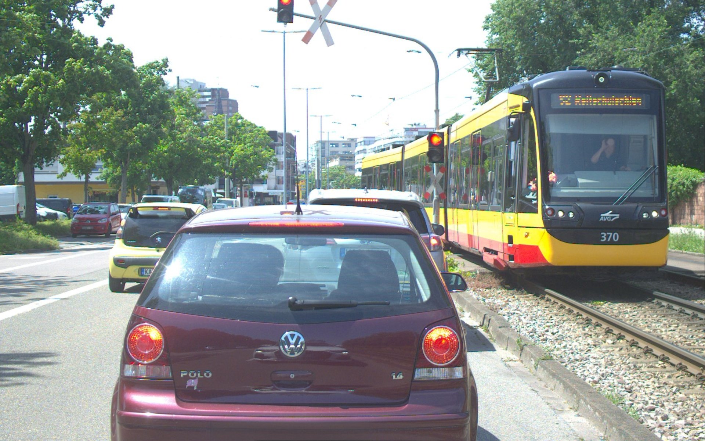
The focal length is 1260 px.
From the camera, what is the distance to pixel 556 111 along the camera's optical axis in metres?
20.2

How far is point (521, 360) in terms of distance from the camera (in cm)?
1230

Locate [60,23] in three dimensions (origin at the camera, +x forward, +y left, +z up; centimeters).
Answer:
(5083, 1169, 773)

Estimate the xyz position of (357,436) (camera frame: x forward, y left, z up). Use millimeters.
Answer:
(5155, -29, -897)

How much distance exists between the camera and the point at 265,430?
200 inches

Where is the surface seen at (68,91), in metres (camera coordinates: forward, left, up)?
(47.45, 10.64, 4.67)

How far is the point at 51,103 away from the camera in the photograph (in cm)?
4922

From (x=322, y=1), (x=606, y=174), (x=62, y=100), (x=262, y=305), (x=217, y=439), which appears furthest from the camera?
(x=62, y=100)

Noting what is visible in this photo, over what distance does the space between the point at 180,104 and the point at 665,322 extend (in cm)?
5931

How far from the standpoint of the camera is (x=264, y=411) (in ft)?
16.9

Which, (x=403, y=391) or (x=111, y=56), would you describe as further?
(x=111, y=56)

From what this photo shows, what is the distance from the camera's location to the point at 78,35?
5167cm

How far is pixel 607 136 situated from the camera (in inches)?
791

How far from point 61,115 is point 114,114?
12772mm

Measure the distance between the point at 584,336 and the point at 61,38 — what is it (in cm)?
3900

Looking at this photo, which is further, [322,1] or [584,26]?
[584,26]

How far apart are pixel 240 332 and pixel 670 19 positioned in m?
63.5

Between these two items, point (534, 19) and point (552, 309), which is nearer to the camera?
point (552, 309)

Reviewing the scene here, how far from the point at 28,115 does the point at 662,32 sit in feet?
111

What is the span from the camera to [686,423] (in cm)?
877

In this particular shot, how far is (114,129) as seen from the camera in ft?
208

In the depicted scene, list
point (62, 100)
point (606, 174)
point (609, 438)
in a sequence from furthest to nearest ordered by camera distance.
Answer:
point (62, 100) → point (606, 174) → point (609, 438)

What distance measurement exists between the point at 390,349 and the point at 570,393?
5.00 meters
